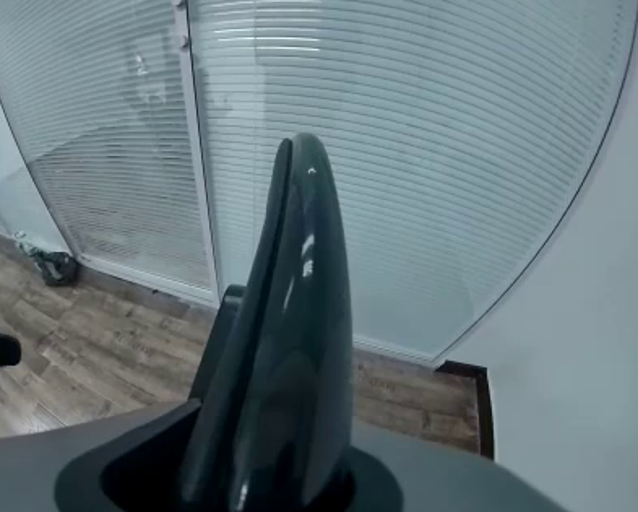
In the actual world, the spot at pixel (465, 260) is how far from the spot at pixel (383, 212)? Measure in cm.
32.7cm

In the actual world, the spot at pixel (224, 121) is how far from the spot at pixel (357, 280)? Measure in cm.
68.9cm

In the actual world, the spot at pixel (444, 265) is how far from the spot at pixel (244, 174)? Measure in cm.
70.9cm

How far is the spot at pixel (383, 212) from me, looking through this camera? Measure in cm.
75.4cm

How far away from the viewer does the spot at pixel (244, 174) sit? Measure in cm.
71.6cm

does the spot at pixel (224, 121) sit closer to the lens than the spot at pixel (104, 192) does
yes

